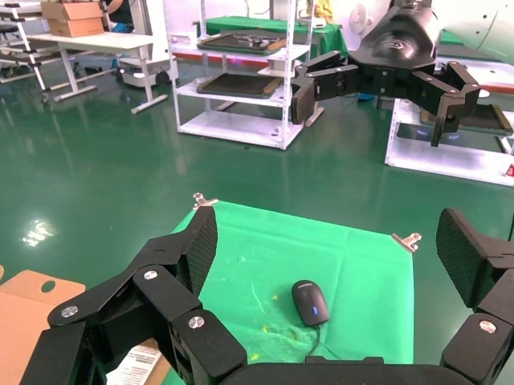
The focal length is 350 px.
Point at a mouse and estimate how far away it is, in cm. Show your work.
Pixel: (311, 301)
Edge pixels: (301, 281), (320, 325)
Apparent span = sqrt((320 - 301)^2 + (325 - 281)^2) = 48 px
Real span ≈ 9.3 cm
Distance = focal length * real span / apparent span = 350 * 9.3 / 48 = 67.8 cm
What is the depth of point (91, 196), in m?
2.012
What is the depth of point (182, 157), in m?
2.418
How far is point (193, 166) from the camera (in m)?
2.331
